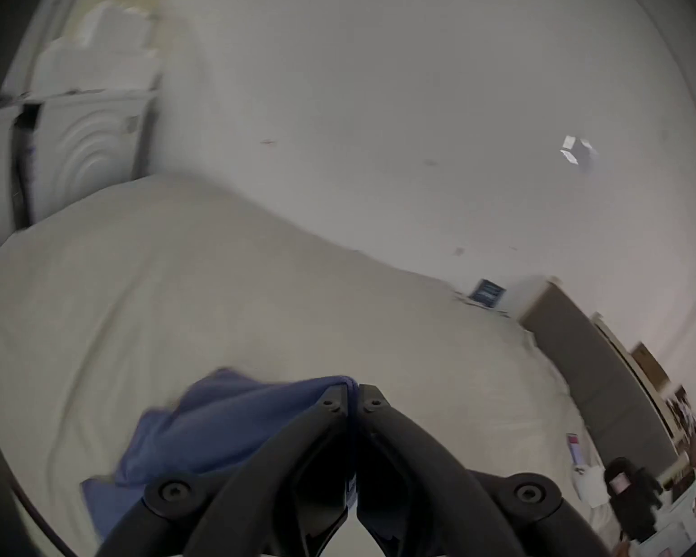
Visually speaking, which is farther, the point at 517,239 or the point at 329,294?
the point at 517,239

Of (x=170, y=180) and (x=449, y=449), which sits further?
(x=170, y=180)

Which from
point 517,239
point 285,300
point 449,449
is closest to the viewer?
point 449,449

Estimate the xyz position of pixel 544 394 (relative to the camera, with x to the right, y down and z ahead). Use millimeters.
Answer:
(752, 450, 729)

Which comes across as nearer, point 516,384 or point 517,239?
point 516,384

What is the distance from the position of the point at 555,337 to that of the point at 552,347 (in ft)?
0.166

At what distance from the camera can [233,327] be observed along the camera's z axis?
49.3 cm

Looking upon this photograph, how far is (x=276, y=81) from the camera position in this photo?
0.773 metres

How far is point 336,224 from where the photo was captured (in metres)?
1.059

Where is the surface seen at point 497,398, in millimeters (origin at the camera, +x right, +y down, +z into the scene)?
(451, 369, 640)

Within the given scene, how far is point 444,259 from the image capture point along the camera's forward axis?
1.115m

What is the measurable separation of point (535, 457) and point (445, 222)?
3.089 feet

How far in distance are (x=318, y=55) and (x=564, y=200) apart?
4.185 ft

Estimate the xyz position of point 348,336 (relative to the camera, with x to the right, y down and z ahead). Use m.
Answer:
(0.001, 0.146, 0.635)

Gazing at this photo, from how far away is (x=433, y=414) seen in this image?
20.51 inches

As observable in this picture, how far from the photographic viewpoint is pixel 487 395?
638 mm

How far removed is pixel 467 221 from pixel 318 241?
649 mm

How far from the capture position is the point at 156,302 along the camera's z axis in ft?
1.435

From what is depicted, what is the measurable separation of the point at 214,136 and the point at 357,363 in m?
1.033

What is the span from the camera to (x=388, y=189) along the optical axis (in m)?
0.976

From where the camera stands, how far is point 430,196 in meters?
0.981

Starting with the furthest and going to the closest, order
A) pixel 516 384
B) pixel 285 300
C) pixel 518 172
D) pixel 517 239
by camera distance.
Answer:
pixel 517 239 > pixel 518 172 > pixel 516 384 > pixel 285 300

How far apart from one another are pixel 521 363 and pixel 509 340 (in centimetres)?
15.1
